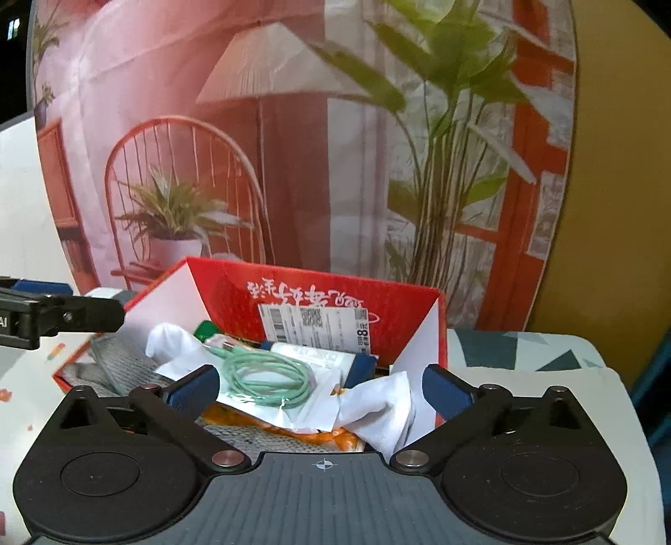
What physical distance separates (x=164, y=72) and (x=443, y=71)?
0.463 meters

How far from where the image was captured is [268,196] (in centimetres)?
50.6

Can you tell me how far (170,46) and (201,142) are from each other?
20.6 centimetres

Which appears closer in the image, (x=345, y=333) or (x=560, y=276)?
(x=345, y=333)

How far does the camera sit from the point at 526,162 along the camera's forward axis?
0.366 meters

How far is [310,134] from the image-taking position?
432 millimetres

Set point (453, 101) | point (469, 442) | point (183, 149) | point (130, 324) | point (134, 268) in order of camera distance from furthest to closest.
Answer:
point (134, 268)
point (183, 149)
point (453, 101)
point (130, 324)
point (469, 442)

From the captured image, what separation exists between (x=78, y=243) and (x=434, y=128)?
2.945 ft

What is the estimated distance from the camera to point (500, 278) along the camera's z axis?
18.57 inches

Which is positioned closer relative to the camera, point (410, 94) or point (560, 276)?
point (410, 94)

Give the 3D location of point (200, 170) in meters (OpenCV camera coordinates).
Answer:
(-0.217, -0.218, 0.500)

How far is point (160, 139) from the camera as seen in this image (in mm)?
478

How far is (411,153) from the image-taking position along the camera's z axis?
0.414 meters

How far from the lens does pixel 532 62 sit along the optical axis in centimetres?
27.8

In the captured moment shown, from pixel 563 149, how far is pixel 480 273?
257 millimetres

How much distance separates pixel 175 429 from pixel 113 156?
689mm

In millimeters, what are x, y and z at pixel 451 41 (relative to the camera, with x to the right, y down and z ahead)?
(180, -350, 302)

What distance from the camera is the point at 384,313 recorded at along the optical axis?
1.039ft

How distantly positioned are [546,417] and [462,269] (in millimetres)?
463

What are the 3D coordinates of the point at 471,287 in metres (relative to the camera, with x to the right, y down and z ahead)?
(0.255, -0.009, 0.497)

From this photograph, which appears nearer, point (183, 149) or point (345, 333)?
point (345, 333)

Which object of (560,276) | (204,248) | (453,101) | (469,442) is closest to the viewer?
(469,442)

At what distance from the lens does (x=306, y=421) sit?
21.4 cm
